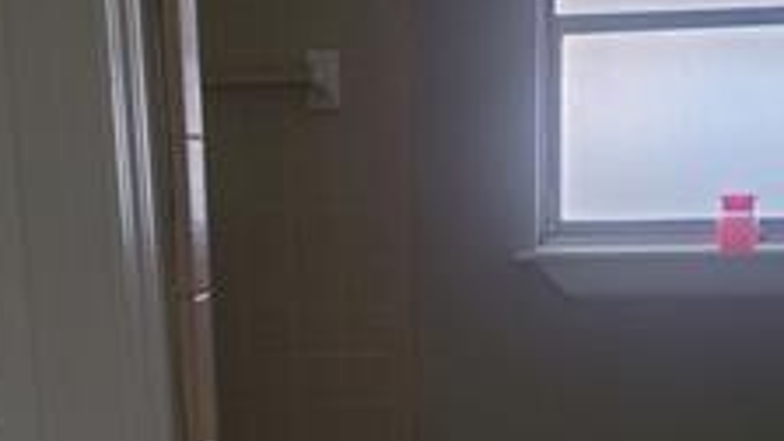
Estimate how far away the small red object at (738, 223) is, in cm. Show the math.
Edges: (736, 192), (736, 255)
Real size ~ 12.9 cm
Size in the image = 255 - 192 = 63 px
Focal length ~ 1260 px
Distance from the camera = focal length * real size / size in the image = 1260 * 12.9 / 63 = 258.0 cm
